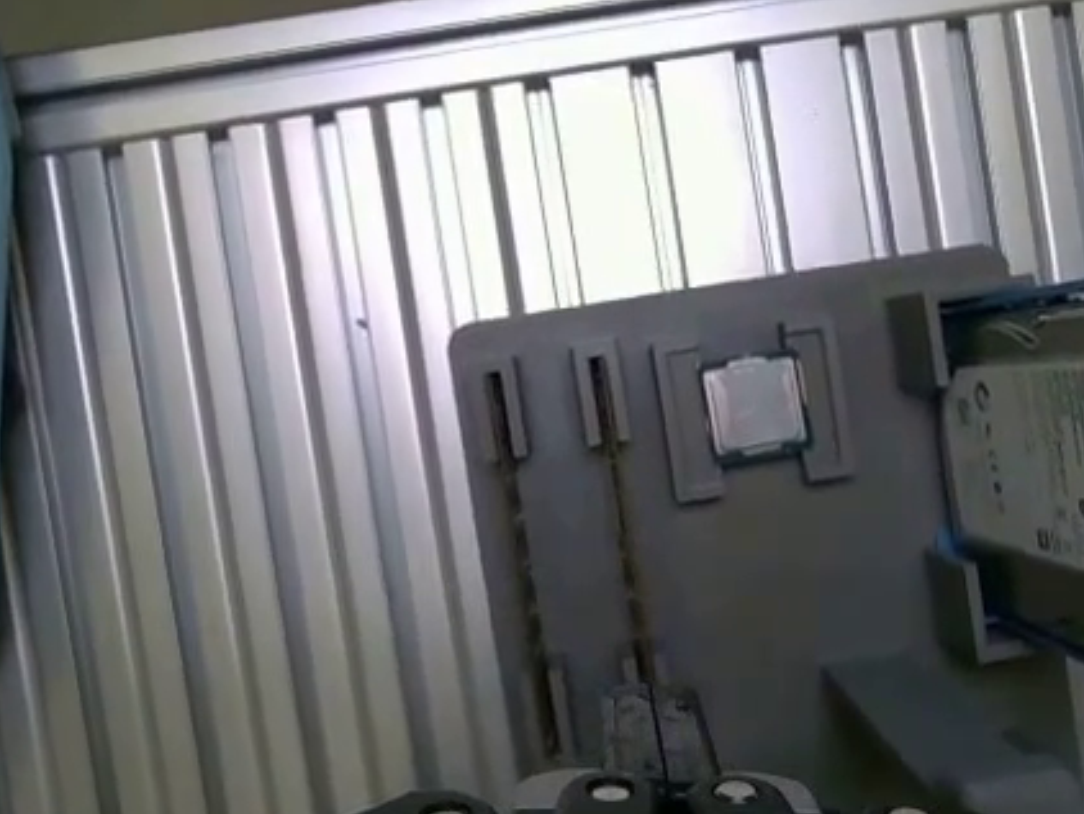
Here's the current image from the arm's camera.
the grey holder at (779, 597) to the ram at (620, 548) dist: 6.1 cm
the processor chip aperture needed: 3.5 cm
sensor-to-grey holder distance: 36.8 cm
